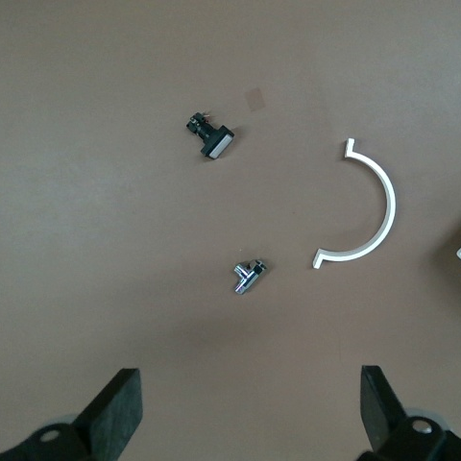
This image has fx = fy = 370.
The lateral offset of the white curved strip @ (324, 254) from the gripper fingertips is 8 cm to the right.
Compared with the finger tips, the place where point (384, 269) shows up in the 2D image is higher.
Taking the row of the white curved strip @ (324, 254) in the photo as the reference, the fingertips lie below it.
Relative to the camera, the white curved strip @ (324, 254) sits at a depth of 55 cm.
